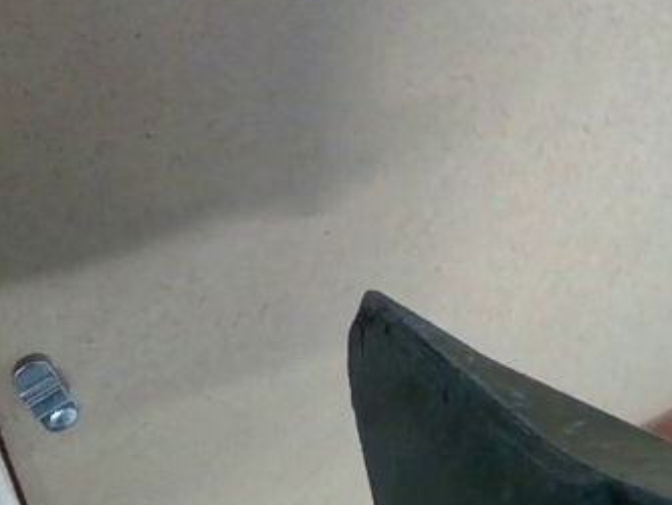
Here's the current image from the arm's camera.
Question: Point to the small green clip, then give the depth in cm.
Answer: I can't tell, because I don't see any small green clip.

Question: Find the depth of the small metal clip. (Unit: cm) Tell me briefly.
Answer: 16.5 cm or so.

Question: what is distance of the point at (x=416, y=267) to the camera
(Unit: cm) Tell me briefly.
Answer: 20.8 cm, roughly.

